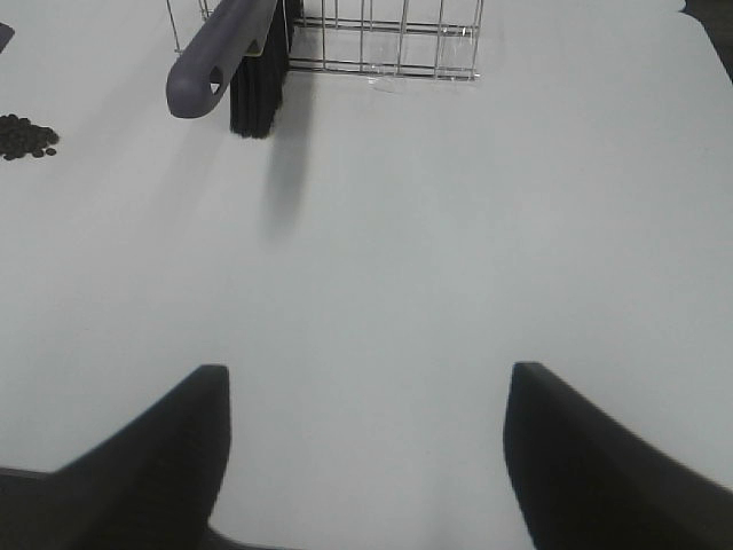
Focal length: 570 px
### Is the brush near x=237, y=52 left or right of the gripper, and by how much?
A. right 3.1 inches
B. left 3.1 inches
B.

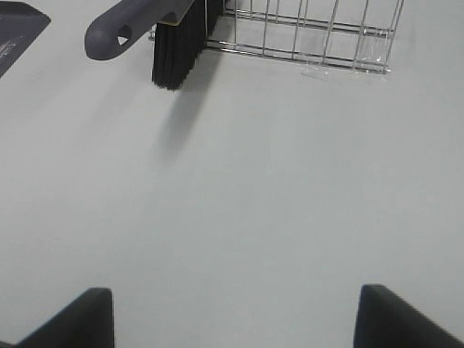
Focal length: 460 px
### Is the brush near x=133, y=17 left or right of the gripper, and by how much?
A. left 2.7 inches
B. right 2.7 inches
A.

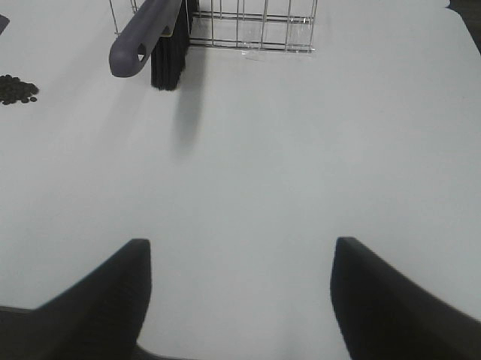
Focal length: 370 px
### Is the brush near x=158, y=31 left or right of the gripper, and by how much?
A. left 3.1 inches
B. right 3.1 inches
A.

